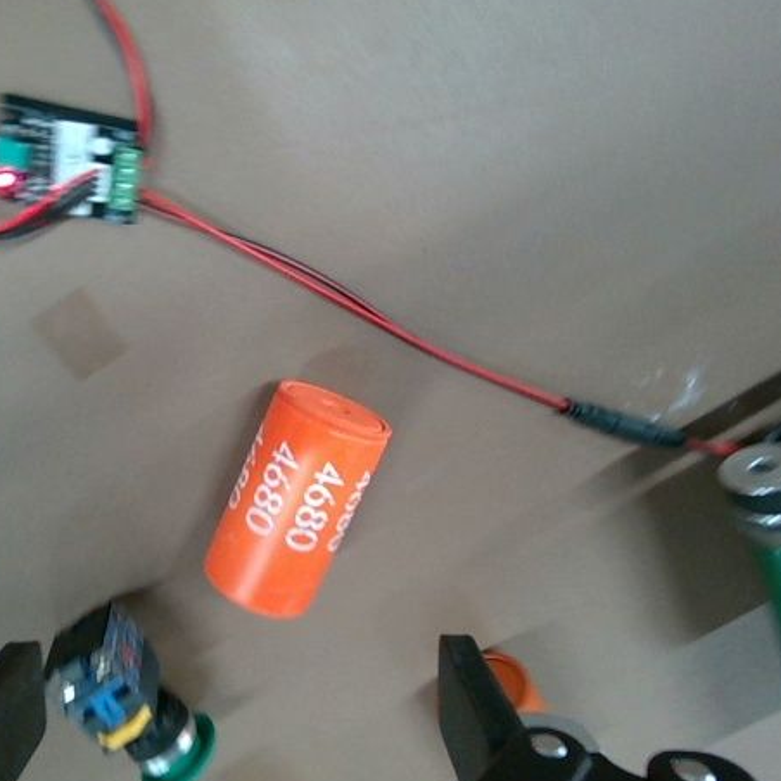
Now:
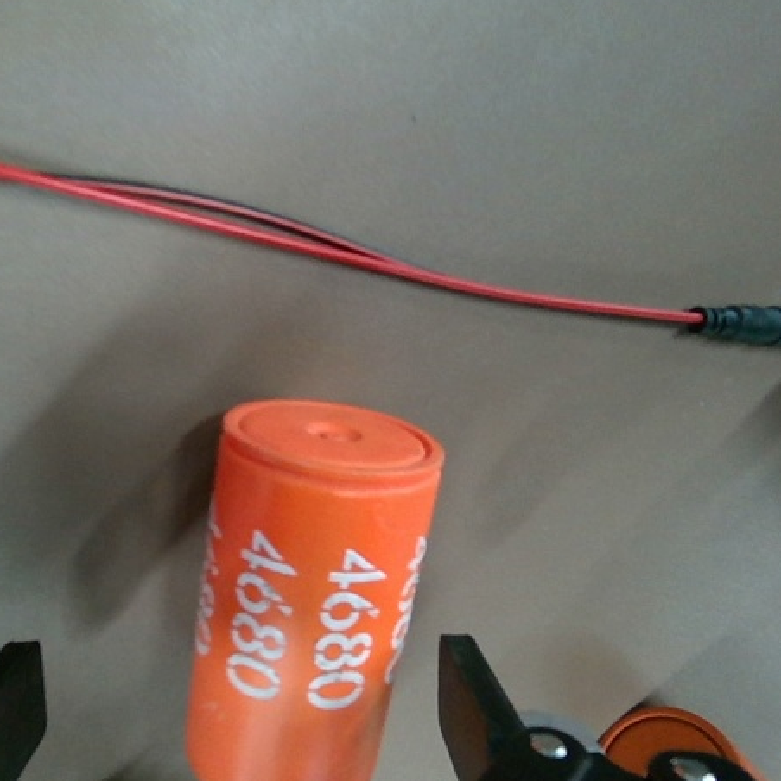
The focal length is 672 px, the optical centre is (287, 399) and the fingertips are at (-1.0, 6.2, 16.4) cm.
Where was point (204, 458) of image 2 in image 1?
[258, 406]
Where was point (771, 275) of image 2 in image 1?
[619, 393]
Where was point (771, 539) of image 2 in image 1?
[595, 564]
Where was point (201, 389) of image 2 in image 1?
[268, 366]
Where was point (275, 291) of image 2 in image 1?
[324, 324]
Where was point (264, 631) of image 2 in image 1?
[273, 496]
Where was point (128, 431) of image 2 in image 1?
[222, 378]
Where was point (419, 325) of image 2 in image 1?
[399, 365]
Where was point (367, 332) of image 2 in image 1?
[368, 361]
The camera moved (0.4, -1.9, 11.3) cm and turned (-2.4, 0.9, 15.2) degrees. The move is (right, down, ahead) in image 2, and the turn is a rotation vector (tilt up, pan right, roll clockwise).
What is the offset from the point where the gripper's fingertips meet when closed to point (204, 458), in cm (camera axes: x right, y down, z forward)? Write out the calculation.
In image 1: (258, 406)
Lens distortion: small
Corrected for the turn = (258, 406) rotated by (2.4, -0.9, -15.2) degrees = (247, 387)
Shift in y = 387 − 458 = -71 px
Pixels from centre = 387 − 399 = -12 px
Depth = (focal length × move down − pixels from centre × move ahead) ÷ shift = (672 × (-1.9) − (-12) × 11.3) ÷ (-71) = (-1276.8 − (-135.6)) ÷ (-71) = -1141.2 ÷ (-71) = 16.1 cm
Right of the camera = (x − centre x) × depth ÷ focal length = (204 − 287) × 16.1 ÷ 672 = -2.0 cm
Down from the camera = (y − centre y) × depth ÷ focal length = (458 − 399) × 16.1 ÷ 672 = 1.4 cm
Offset = (right, down, depth) − fingertips = (-2.0, 1.4, 16.1) − (-1.0, 6.2, 16.4) = (-1.0, -4.8, -0.3) cm
Is that point where the fingertips would close? no
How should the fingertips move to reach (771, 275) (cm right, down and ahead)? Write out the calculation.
In image 1: (619, 393)
Lens distortion: small
Corrected for the turn = (619, 393) rotated by (2.4, -0.9, -15.2) degrees = (591, 280)
Shift in x = 591 − 771 = -180 px
Pixels from centre = 591 − 287 = 304 px
Depth = (focal length × move right − pixels from centre × move ahead) ÷ shift = (672 × 0.4 − 304 × 11.3) ÷ (-180) = (268.8 − 3435.2) ÷ (-180) = -3166.4 ÷ (-180) = 17.6 cm
Right of the camera ≈ 12.9 cm
Down from the camera ≈ -3.3 cm
Offset = (right, down, depth) − fingertips = (12.9, -3.3, 17.6) − (-1.0, 6.2, 16.4) = (13.9, -9.5, 1.2) cm
Is that point where the fingertips would close? no
